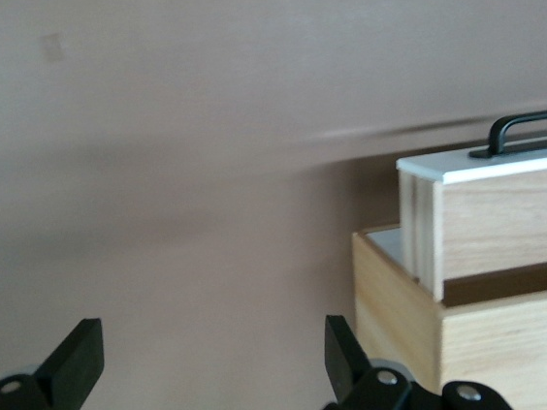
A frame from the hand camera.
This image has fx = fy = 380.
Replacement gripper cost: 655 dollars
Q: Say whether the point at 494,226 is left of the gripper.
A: No.
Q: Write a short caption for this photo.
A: A robot gripper reaches over a plain pale surface beside a wooden box structure with a black handle.
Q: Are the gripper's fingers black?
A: Yes, the gripper's fingers are black.
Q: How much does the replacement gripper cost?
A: The replacement gripper costs 655 dollars.
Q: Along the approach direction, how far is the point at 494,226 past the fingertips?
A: 9.7 in.
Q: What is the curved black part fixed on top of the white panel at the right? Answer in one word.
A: Handle
